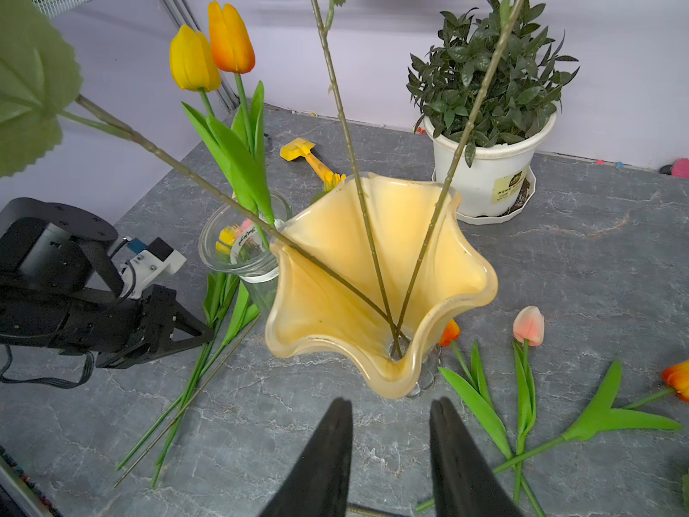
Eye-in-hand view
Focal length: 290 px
Tallying items from right to left across the image, does the yellow tulip located at (194, 57) get tallied before the peach tulip located at (529, 325)?
=> no
Suppose this photo were printed on window glass so it reads correctly from indoors. Seen from indoors, is the peach tulip located at (529, 325) to the left or right of the orange tulip located at (231, 38)?
=> right
A list sorted from nearest to farthest from the camera puts the peach tulip located at (529, 325) before the orange tulip located at (231, 38). Is that order wrong or correct?
=> wrong
Pulled directly away from the camera, would the peach tulip located at (529, 325) lead the way ahead of the yellow tulip located at (194, 57)?
=> yes
